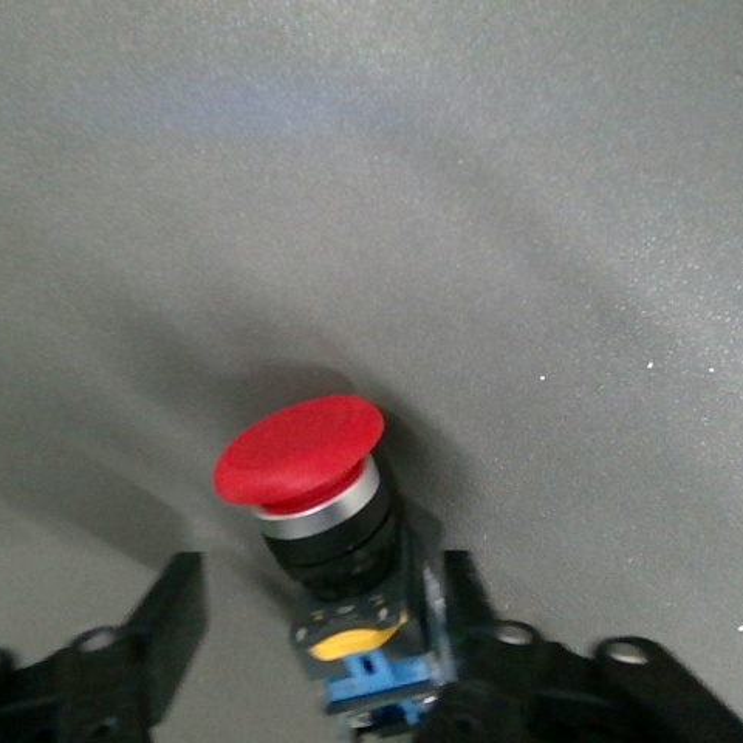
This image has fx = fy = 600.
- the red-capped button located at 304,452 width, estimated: 37 mm.
